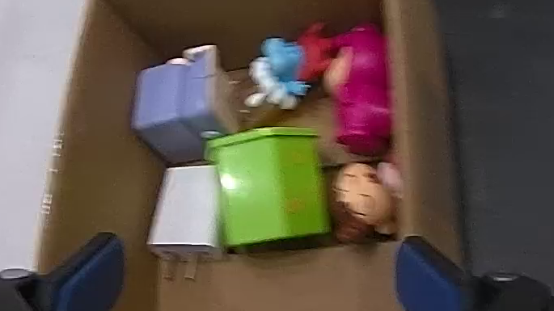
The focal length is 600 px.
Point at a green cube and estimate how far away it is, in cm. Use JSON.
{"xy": [269, 170], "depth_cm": 25.9}
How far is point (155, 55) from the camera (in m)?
0.331
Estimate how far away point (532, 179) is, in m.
0.266
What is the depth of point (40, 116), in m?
0.419
